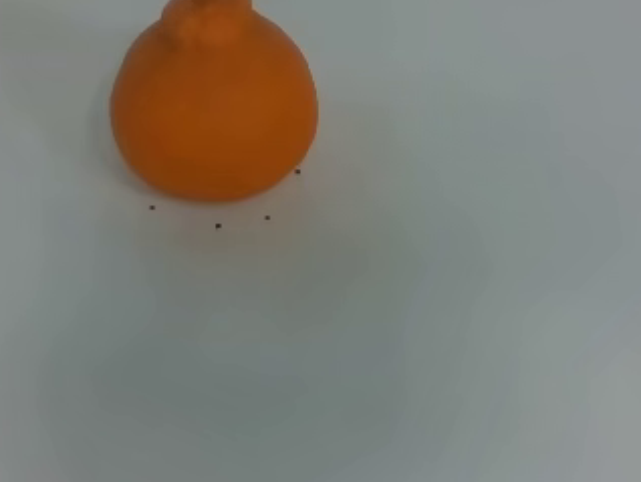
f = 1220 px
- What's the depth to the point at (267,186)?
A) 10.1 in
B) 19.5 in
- B
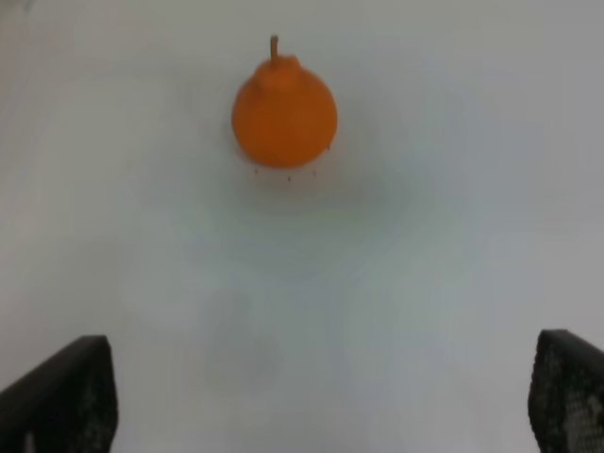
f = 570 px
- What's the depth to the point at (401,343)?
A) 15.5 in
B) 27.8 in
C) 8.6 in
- A
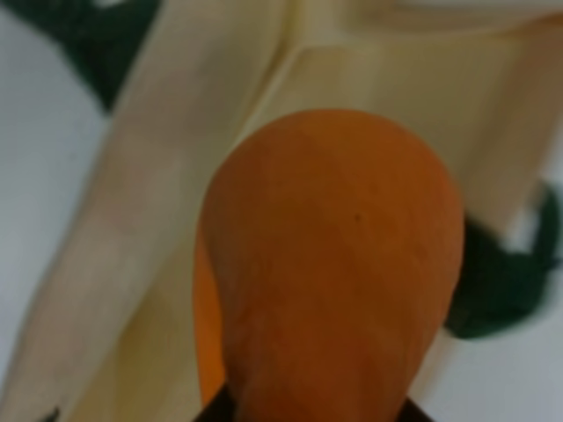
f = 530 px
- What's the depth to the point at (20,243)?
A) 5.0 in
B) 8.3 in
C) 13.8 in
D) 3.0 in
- C
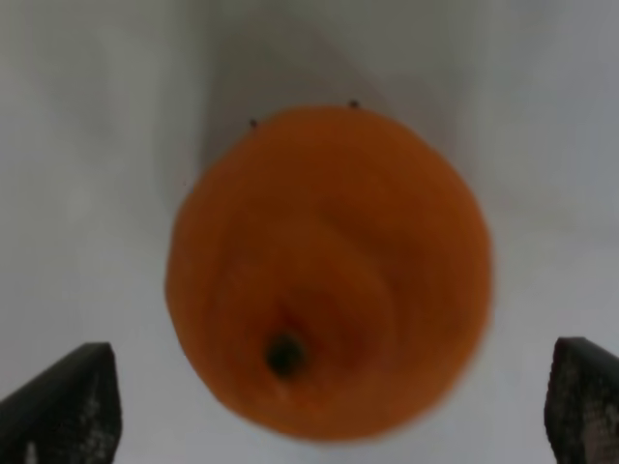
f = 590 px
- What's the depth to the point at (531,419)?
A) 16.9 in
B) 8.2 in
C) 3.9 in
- B
